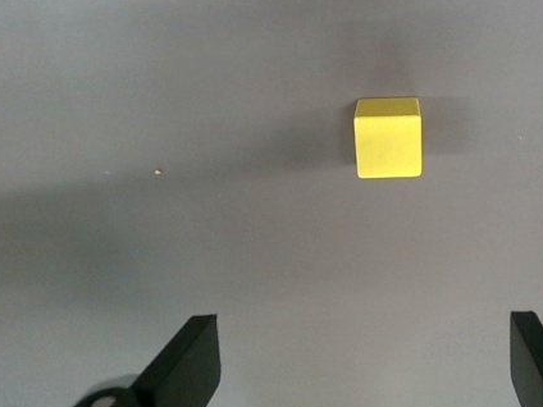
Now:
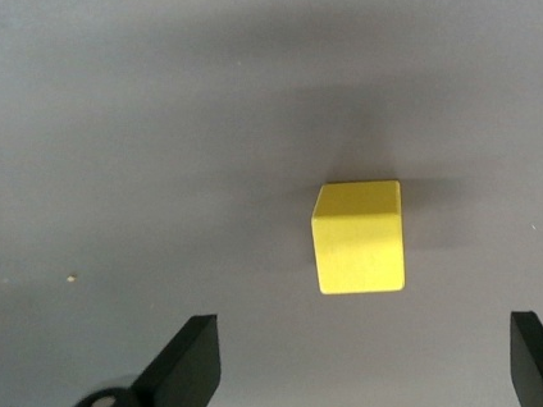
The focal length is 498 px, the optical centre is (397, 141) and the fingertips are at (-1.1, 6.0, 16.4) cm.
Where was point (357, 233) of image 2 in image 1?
[387, 130]
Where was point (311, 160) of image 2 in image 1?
[350, 79]
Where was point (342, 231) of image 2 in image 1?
[376, 128]
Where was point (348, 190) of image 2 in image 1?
[379, 102]
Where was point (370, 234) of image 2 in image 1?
[397, 131]
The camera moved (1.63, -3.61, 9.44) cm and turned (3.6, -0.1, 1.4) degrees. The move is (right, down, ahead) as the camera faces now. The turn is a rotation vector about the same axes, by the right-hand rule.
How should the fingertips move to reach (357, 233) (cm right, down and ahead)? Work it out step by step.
Match in image 1: (387, 130)
Lens distortion: small
With the camera's turn undone = (387, 130) rotated by (-3.6, 0.1, -1.4) degrees = (388, 162)
Parallax in y = 162 - 233 = -71 px
Pixels from centre = 162 - 141 = 21 px
Depth = (focal length × move down - pixels from centre × move ahead) / parallax = (498 × (-3.61) - 21 × 9.44) / (-71) = (-1797.78 - 198.24) / (-71) = -1996.02 / (-71) = 28.1 cm
Right of the camera = (x - centre x) × depth / focal length = (357 - 397) × 28.1 / 498 = -2.3 cm
Down from the camera = (y - centre y) × depth / focal length = (233 - 141) × 28.1 / 498 = 5.2 cm
From the fingertips = (right, down, depth) - fingertips = (-2.3, 5.2, 28.1) - (-1.1, 6.0, 16.4) = (-1.2, -0.8, 11.7) cm
Between the fingers? no
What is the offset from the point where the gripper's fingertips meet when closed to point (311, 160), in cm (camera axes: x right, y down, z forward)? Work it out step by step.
Match in image 1: (350, 79)
Lens distortion: small
With the camera's turn undone = (350, 79) rotated by (-3.6, 0.1, -1.4) degrees = (350, 112)
Parallax in y = 112 - 160 = -48 px
Pixels from centre = 112 - 141 = -29 px
Depth = (focal length × move down - pixels from centre × move ahead) / parallax = (498 × (-3.61) - (-29) × 9.44) / (-48) = (-1797.78 - (-273.76)) / (-48) = -1524.02 / (-48) = 31.8 cm
Right of the camera = (x - centre x) × depth / focal length = (311 - 397) × 31.8 / 498 = -5.5 cm
Down from the camera = (y - centre y) × depth / focal length = (160 - 141) × 31.8 / 498 = 1.2 cm
From the fingertips = (right, down, depth) - fingertips = (-5.5, 1.2, 31.8) - (-1.1, 6.0, 16.4) = (-4.4, -4.8, 15.4) cm
Between the fingers? no
